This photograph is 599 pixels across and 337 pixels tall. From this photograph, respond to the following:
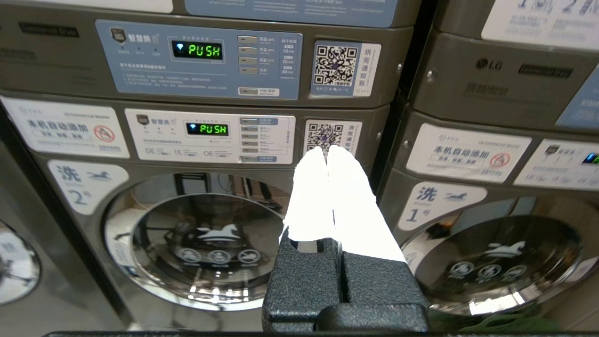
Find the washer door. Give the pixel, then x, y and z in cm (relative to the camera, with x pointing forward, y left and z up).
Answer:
[200, 244], at (76.0, 24.2, -18.6)

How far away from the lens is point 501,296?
890 millimetres

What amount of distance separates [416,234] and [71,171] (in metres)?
0.732

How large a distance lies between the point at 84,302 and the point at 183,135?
790 millimetres

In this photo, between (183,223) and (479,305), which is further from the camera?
(479,305)

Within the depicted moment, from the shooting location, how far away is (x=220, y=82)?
0.474 metres

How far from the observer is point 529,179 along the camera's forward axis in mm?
589

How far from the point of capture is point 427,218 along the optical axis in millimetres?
676

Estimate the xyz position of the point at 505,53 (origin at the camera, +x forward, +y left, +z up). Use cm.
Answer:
(44.2, -29.8, 16.7)

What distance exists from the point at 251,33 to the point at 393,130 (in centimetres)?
32.4

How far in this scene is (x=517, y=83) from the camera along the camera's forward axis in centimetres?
46.8

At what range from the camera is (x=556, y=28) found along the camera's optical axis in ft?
1.363

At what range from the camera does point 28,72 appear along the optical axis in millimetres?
462

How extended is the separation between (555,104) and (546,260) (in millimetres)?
527

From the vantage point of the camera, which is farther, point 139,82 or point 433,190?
point 433,190

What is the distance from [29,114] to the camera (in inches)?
20.13

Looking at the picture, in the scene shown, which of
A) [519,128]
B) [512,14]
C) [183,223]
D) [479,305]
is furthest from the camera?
[479,305]

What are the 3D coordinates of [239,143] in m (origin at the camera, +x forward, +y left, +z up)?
(0.553, 0.105, 0.045)
